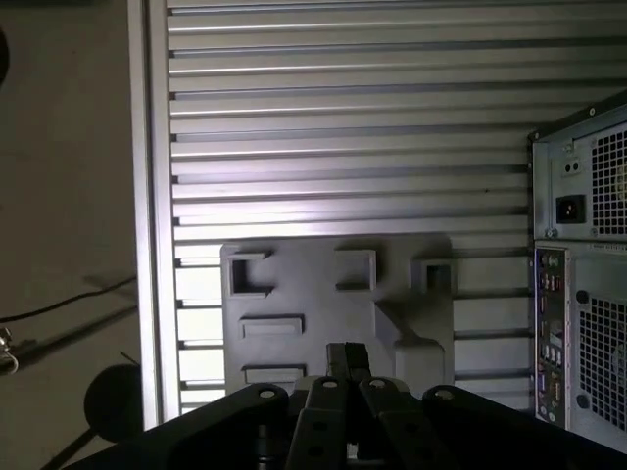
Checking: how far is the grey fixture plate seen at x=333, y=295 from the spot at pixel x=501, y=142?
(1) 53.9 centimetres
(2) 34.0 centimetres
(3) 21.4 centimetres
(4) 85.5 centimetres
(3)
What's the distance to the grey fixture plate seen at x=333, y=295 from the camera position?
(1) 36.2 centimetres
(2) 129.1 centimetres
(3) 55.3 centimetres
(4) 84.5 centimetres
(1)
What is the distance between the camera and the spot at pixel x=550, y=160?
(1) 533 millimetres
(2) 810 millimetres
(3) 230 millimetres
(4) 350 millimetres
(4)
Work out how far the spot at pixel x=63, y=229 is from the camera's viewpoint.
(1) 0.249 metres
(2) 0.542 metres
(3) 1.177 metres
(3)
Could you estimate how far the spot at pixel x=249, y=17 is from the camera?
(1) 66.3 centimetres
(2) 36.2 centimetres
(2)
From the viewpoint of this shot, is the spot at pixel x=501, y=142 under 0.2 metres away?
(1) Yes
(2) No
(2)
